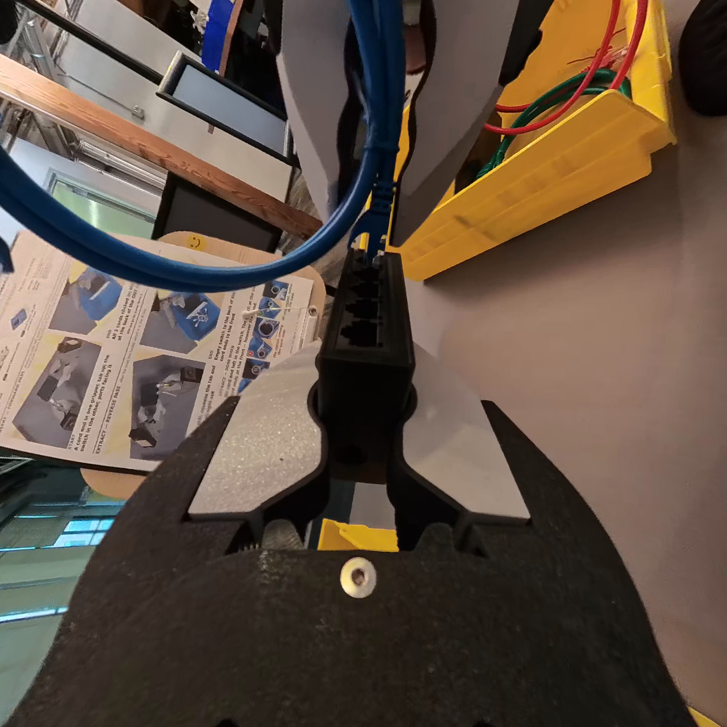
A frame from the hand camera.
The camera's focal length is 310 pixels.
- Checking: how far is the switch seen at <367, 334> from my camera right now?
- The switch seen at <367, 334> sits about 8.6 centimetres away.
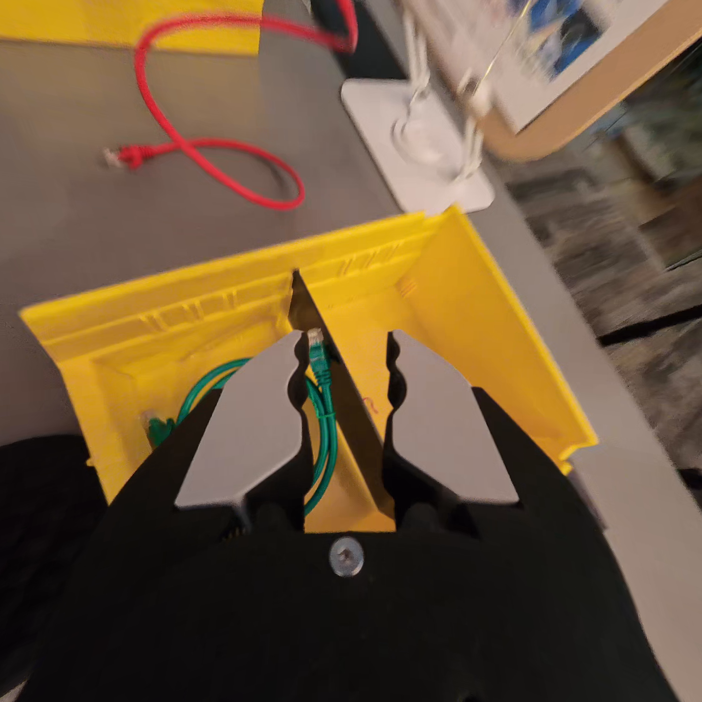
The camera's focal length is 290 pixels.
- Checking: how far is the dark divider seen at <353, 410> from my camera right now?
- The dark divider seen at <353, 410> sits about 20.4 centimetres away.
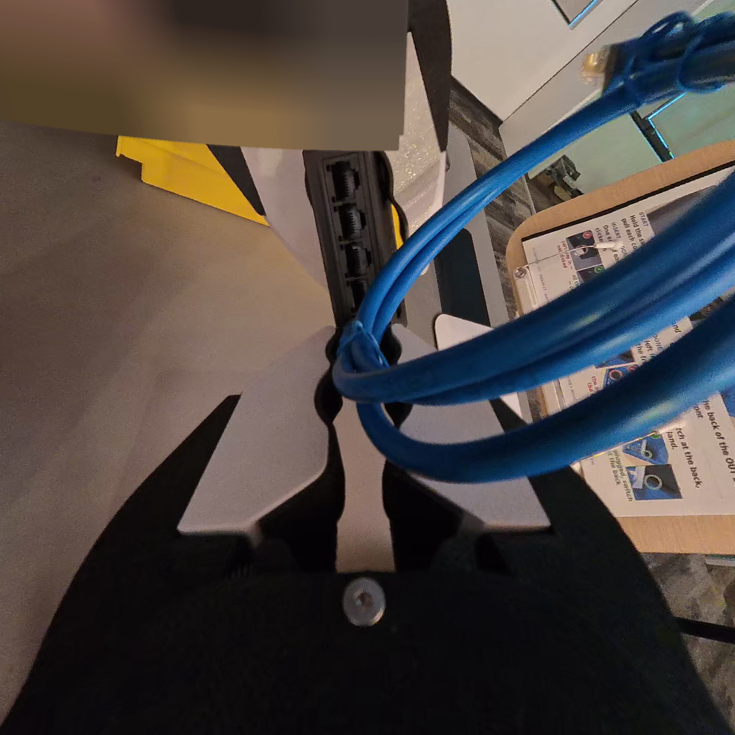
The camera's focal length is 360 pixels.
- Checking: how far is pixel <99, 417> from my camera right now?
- Pixel <99, 417> sits about 24.3 centimetres away.
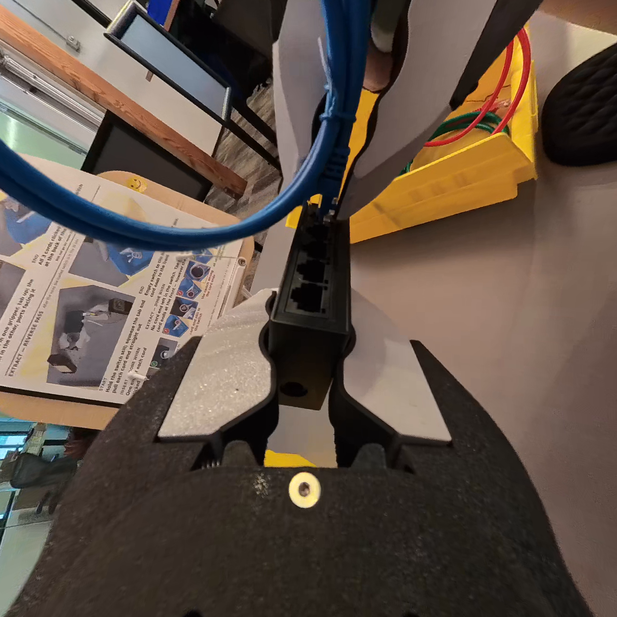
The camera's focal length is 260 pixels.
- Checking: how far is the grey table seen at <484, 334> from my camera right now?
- The grey table seen at <484, 334> sits about 26.6 centimetres away.
